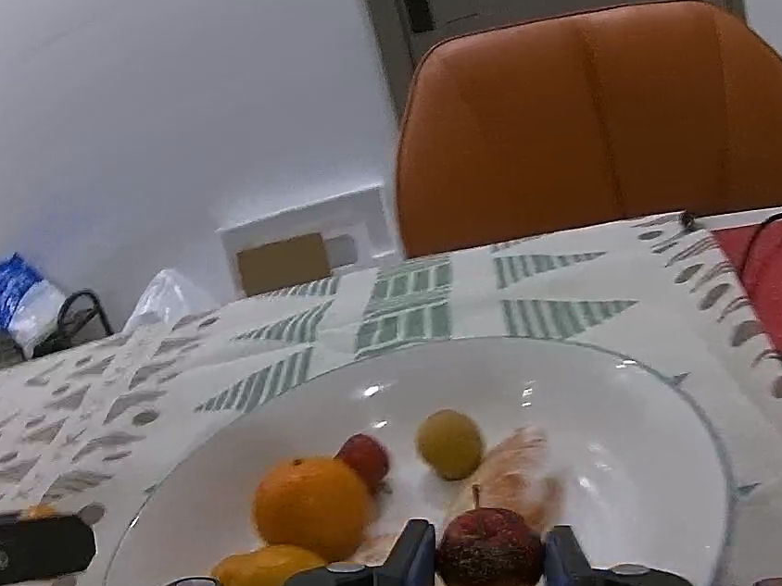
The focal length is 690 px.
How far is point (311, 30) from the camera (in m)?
1.510
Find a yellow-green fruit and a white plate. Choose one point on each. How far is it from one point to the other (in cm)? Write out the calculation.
Yellow-green fruit: pixel (449, 440), depth ≈ 26.8 cm
White plate: pixel (645, 469), depth ≈ 22.5 cm
Offset in the image plane ≈ 6.8 cm
Depth offset = 26.8 − 22.5 = 4.3 cm
Total distance = √(offset in the image plane² + depth offset²) = √(6.8² + 4.3²) = 8.0 cm
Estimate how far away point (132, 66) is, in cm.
152.5
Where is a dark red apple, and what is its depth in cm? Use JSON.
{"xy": [490, 556], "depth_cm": 12.3}
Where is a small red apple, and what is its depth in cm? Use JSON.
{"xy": [361, 453], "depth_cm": 26.9}
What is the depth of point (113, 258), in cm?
178.2
